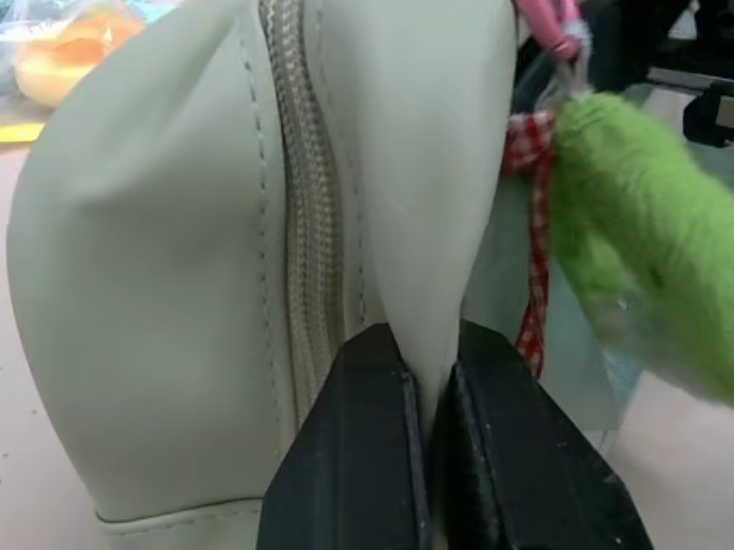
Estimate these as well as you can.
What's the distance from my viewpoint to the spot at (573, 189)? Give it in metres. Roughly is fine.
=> 0.10 metres.
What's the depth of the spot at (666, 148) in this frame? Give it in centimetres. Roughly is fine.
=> 9 centimetres.
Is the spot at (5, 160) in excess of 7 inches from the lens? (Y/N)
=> Y.
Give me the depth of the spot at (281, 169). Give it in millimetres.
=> 95 millimetres.
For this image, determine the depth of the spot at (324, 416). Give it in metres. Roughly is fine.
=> 0.07 metres.
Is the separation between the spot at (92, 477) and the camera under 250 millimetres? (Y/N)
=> Y.
